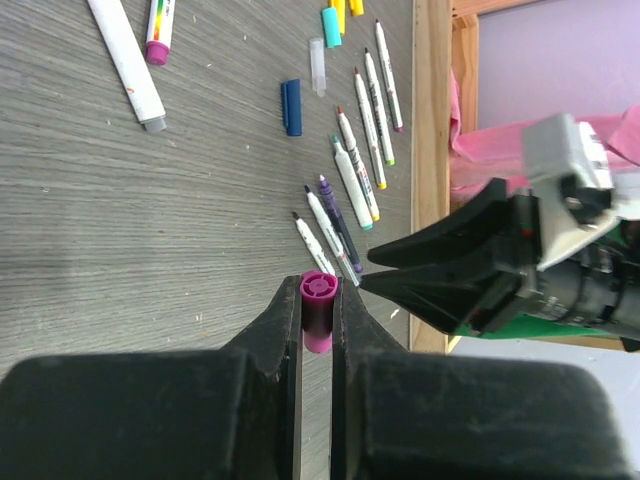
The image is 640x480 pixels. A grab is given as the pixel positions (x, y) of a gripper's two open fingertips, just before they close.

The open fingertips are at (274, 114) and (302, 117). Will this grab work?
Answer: Yes

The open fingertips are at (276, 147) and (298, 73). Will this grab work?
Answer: No

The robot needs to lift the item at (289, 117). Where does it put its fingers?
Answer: [[284, 70], [292, 146]]

